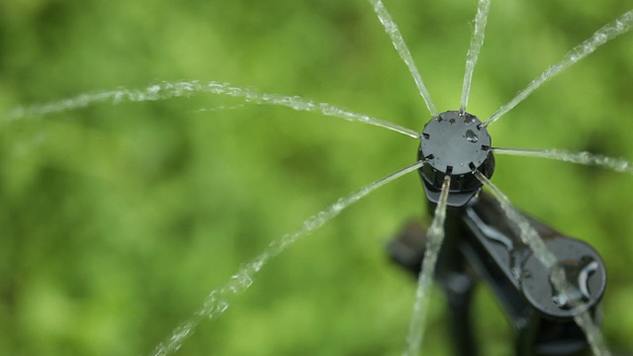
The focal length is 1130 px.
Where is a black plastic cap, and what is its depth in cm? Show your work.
Position in the image: (455, 155)
Opposite edges: (451, 205), (458, 111)
Size in the image = sqrt((458 - 451)^2 + (205 - 111)^2) = 94 px
Actual size ≈ 2.3 cm
Depth = focal length * actual size / size in the image = 1130 * 2.3 / 94 = 27.6 cm
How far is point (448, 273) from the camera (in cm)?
34.1
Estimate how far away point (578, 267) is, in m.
0.292
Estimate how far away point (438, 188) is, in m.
0.279
